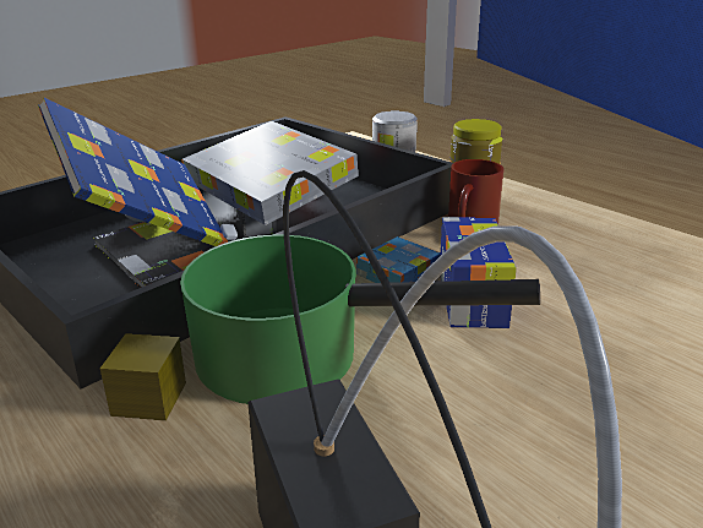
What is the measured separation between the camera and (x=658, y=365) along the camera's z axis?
652 mm

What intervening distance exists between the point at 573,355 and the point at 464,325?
113mm

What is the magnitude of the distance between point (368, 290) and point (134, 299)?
233 millimetres

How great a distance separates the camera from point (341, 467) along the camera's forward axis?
387mm

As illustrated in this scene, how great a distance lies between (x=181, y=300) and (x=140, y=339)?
8.2cm

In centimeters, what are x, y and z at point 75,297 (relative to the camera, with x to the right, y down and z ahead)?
(-33.4, 4.0, 76.5)

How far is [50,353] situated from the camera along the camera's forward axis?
658mm

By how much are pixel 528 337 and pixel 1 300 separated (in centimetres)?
60.7

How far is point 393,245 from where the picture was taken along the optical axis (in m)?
0.830

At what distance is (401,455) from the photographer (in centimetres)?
54.6

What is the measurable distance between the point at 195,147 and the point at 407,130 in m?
0.358

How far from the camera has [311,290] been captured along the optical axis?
2.360 feet

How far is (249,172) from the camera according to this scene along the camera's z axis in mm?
902

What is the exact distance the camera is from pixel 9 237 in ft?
2.948

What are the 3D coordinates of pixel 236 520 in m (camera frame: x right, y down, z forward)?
(-0.086, 0.191, 0.487)

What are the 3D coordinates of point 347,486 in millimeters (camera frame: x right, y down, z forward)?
(-3, 127, 374)

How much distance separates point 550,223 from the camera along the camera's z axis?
3.105 feet
